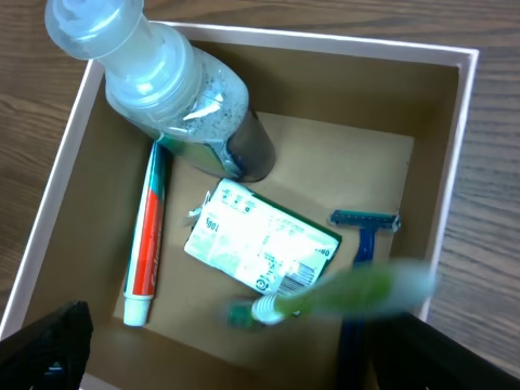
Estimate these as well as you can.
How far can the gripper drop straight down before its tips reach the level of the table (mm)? 157 millimetres
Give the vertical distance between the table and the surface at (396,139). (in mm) 0 millimetres
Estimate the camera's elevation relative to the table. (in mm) 253 millimetres
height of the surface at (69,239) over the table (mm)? 85 millimetres
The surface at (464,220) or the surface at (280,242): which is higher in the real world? The surface at (280,242)
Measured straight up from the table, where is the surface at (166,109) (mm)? 119 millimetres
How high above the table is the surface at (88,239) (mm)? 70 millimetres
